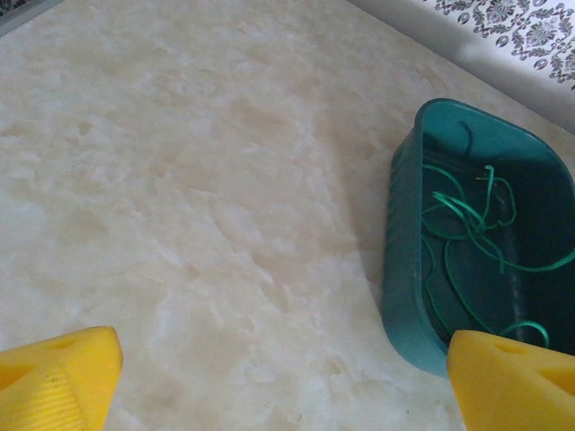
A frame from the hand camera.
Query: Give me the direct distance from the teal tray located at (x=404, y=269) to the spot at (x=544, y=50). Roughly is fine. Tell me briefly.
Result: Best guess: 0.41 m.
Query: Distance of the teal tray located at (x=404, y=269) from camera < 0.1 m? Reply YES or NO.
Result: NO
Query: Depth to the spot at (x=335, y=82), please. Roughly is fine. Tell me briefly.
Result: Approximately 0.39 m.
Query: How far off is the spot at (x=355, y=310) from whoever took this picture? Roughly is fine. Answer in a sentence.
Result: Its depth is about 0.28 m.
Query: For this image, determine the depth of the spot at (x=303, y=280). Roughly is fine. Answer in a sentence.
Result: I'd say 0.27 m.
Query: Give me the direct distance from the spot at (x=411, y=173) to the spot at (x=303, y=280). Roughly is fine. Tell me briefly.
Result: 0.12 m
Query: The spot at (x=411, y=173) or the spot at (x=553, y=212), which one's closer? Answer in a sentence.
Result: The spot at (x=411, y=173) is the nearer one.
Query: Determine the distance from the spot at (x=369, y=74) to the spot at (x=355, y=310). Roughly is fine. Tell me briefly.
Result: About 0.28 m, straight-line.
